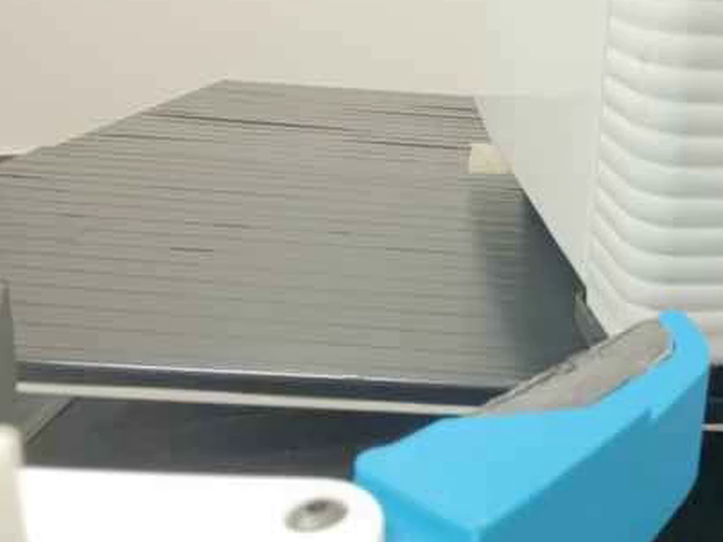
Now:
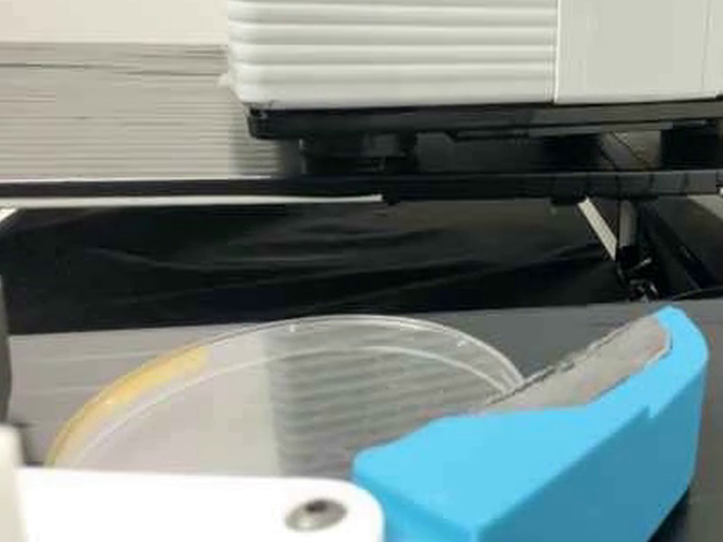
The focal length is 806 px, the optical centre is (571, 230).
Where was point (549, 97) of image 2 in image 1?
out of view
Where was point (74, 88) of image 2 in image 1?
[314, 170]
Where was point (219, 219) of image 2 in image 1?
hidden
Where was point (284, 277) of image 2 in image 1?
hidden
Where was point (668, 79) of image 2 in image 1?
out of view
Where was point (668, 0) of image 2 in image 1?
out of view
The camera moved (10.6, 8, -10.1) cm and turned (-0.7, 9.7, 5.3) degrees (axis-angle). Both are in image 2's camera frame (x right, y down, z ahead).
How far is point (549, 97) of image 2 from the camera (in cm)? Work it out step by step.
Same point in image 1: out of view, so can't triangulate
Depth by eye ~ 35.2 cm
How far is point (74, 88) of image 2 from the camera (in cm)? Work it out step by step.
Same point in image 1: (314, 170)
Lens distortion: small
Corrected for the turn = (314, 170) rotated by (0.7, -9.7, -5.3) degrees = (148, 188)
Shift in y = 188 - 88 = 100 px
Pixels from centre = 188 - 230 = -42 px
Depth = (focal length * move down - pixels from centre * move ahead) / shift = (806 * 8 - (-42) * (-10.1)) / 100 = (6448 - 424.2) / 100 = 6023.8 / 100 = 60.2 cm
